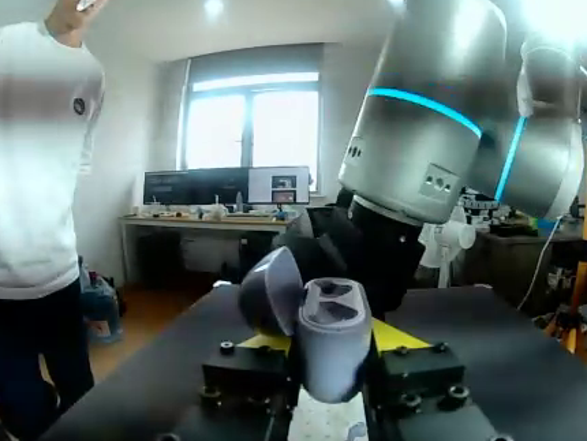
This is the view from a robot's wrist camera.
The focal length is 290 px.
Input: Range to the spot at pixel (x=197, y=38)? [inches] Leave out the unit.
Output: 96.1
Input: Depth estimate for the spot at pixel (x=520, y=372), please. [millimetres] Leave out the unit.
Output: 257
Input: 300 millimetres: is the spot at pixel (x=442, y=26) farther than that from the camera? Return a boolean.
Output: false
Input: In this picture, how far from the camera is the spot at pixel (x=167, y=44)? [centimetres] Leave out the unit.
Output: 245.2
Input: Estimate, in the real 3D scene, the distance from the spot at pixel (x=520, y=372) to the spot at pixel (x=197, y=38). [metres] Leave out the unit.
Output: 3.301
